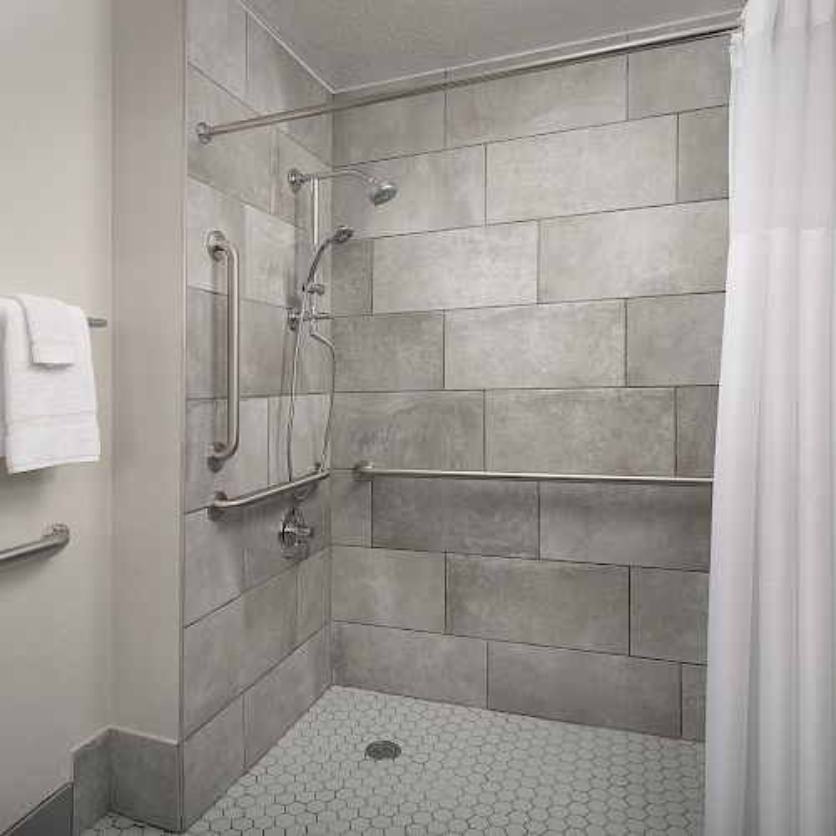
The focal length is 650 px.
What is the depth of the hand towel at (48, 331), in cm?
142.3
